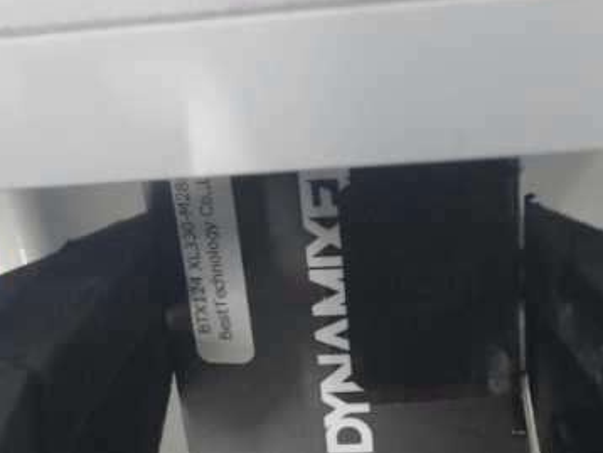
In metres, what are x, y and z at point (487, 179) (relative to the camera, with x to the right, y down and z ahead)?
(0.023, -0.006, 0.137)

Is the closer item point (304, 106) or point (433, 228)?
point (304, 106)

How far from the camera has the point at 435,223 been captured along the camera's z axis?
0.139 meters

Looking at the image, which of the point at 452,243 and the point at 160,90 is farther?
the point at 452,243

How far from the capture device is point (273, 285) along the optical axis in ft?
0.474

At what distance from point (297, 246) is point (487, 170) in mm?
26

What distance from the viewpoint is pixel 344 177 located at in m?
0.138

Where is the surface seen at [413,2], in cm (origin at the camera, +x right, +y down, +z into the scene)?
(1.0, -2.0, 9.7)

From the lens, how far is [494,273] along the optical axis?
0.142 m

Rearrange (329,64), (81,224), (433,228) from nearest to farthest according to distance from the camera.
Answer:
(329,64) < (433,228) < (81,224)

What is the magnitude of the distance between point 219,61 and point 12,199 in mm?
67

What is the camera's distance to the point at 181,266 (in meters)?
0.145

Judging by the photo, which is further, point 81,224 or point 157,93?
point 81,224

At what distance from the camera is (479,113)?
99 millimetres

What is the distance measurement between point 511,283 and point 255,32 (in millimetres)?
59

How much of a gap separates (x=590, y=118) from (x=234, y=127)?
32 mm

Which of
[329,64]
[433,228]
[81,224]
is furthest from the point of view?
[81,224]

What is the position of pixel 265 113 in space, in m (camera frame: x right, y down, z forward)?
(-0.003, -0.010, 0.101)

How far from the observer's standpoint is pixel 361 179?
0.137 meters

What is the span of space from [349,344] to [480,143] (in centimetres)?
5.4

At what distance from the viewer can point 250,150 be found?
101 millimetres

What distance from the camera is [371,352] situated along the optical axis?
147 millimetres
